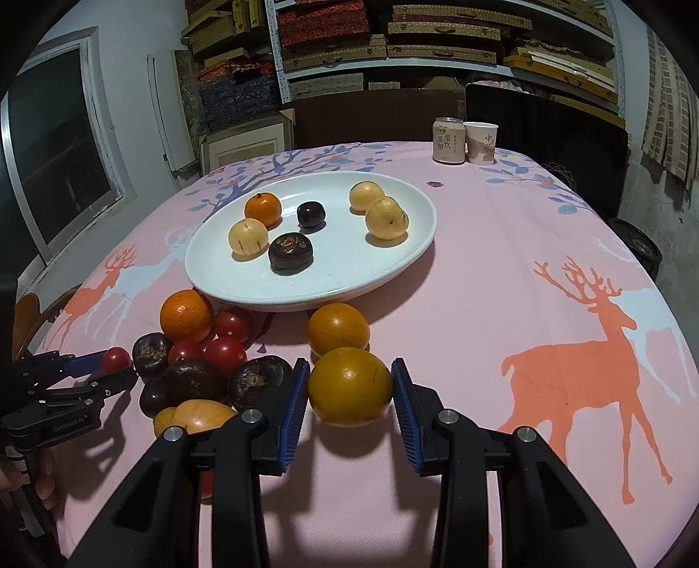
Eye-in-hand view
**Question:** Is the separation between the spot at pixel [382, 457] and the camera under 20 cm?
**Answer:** Yes

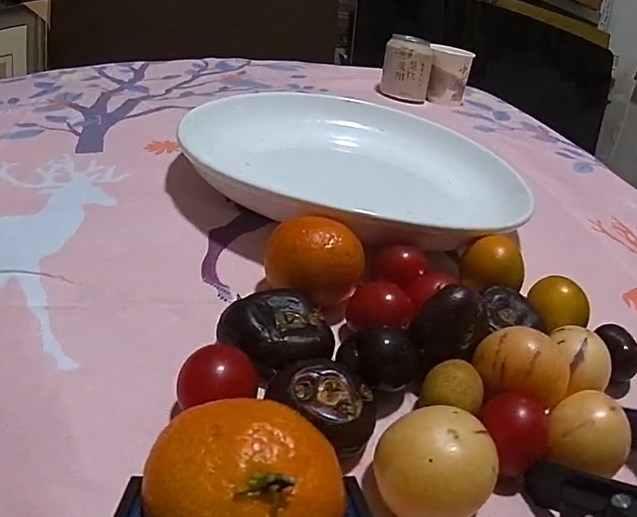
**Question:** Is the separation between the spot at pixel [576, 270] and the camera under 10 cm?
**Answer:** No

